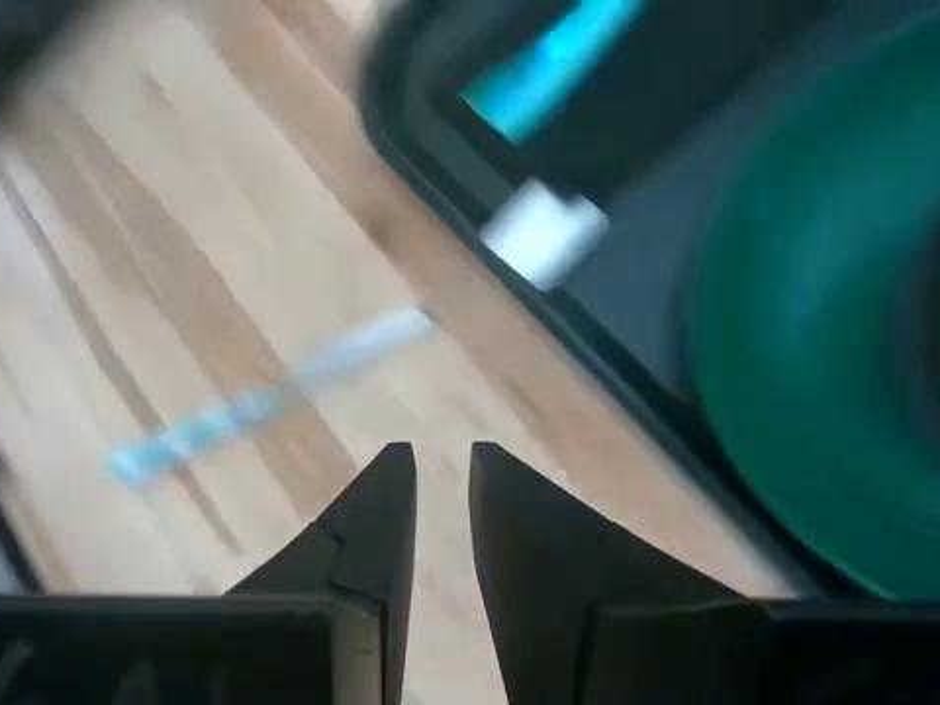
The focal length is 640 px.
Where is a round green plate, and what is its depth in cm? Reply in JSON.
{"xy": [890, 136], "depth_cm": 27.5}
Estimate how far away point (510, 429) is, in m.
0.331
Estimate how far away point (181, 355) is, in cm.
40.1
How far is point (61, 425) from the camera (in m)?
0.427
